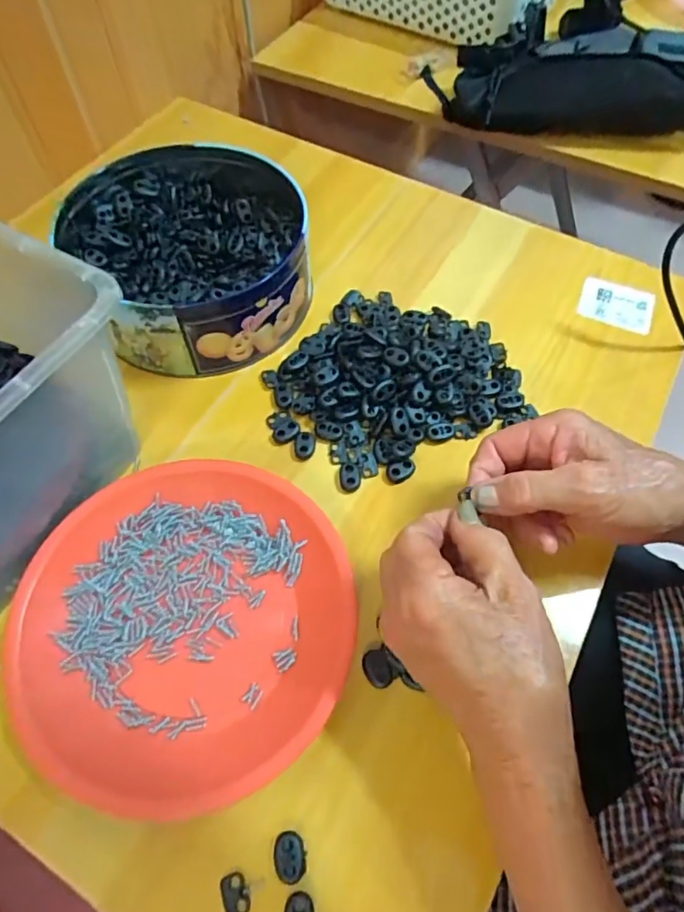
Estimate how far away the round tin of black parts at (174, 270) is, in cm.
45.0
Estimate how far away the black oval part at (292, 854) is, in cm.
27.4
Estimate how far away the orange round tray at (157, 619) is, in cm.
32.2
